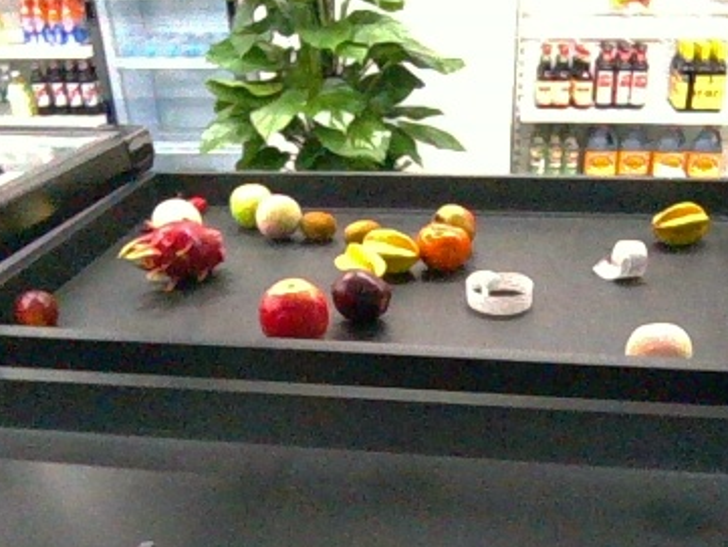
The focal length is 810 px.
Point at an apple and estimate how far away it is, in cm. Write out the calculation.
Position in the image: (293, 307)
Edge pixels: (259, 308), (327, 308)
Size in the image = 327 − 259 = 68 px
Physical size ≈ 9.2 cm
Distance = focal length × physical size / size in the image = 810 × 9.2 / 68 = 109.6 cm
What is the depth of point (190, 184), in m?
1.62
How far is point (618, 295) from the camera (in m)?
1.18
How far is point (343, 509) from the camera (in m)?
0.79
